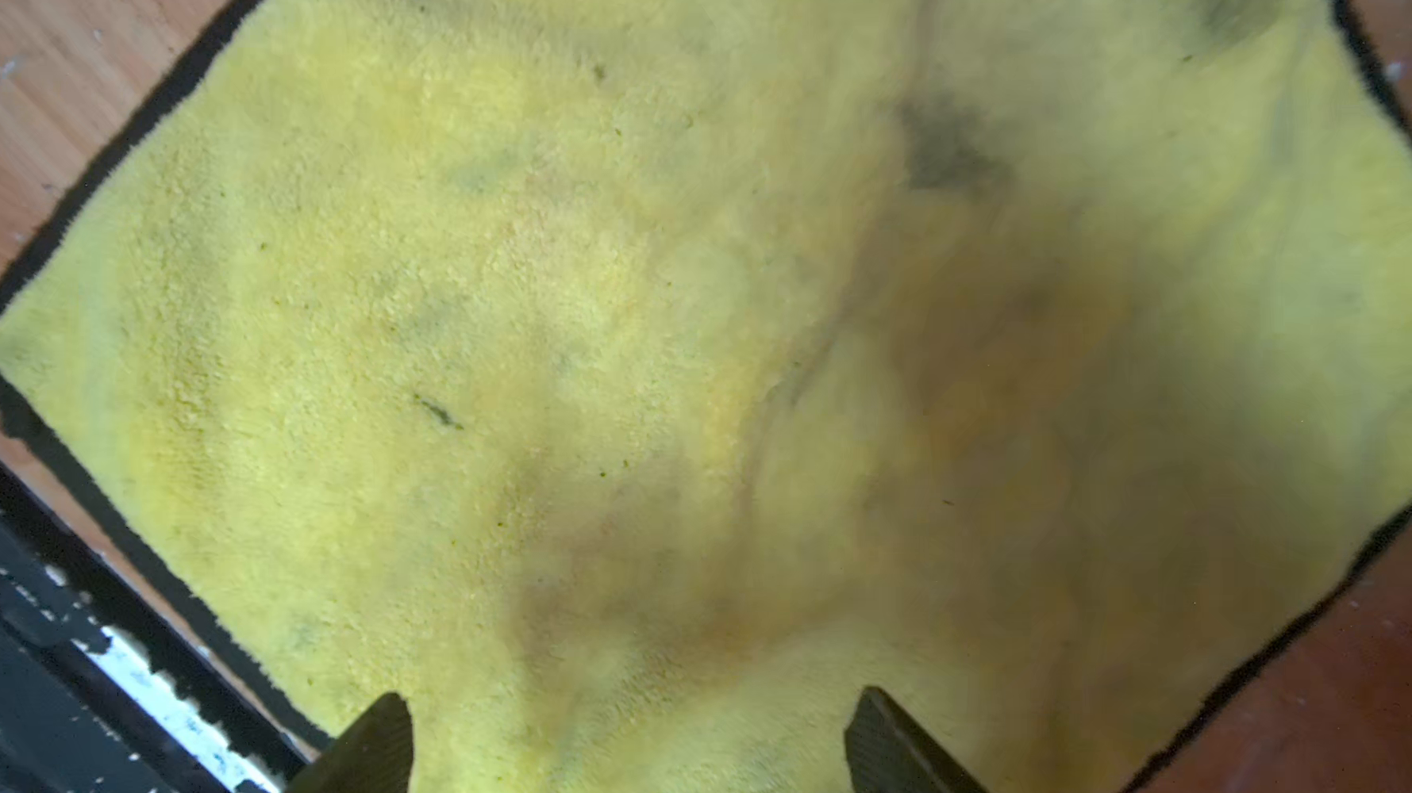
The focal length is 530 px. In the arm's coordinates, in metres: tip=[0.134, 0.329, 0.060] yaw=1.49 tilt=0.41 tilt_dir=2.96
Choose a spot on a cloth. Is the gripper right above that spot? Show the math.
Cloth: pixel (658, 343)
Spot straight below the gripper: (630, 621)
Error right in the picture ≈ 0.006 m
Error up in the picture ≈ 0.066 m
Picture right, in the arm's axes = (cos(yaw), sin(yaw)) = (cos(1.49), sin(1.49)) = (0.081, 0.997)
Picture up, in the arm's axes = (-sin(yaw), cos(yaw)) = (-0.997, 0.081)
Move = error right × picture right + error up × picture up = 0.006 × (0.081, 0.997) + 0.066 × (-0.997, 0.081) = (-0.065, 0.011) m
Goal = tip + move = (0.134, 0.329) + (-0.065, 0.011) = (0.069, 0.340) m
Distance to move = √((-0.065)² + 0.011²) = 0.066 m
Lined up (within 0.02 m)? 0.066 ≥ 0.02, so no
